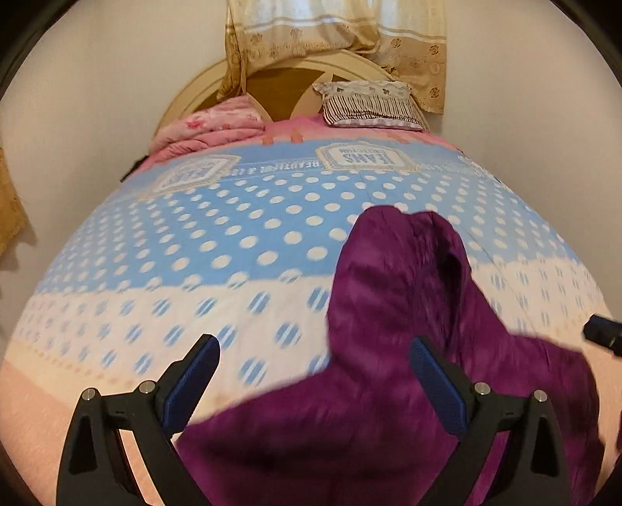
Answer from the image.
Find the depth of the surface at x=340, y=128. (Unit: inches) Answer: 41 inches
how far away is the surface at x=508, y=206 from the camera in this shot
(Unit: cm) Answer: 49 centimetres
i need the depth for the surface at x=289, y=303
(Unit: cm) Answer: 30 centimetres
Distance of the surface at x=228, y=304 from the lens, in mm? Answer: 298 millimetres
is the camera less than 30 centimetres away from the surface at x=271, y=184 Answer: no
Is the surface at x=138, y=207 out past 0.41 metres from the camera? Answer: yes
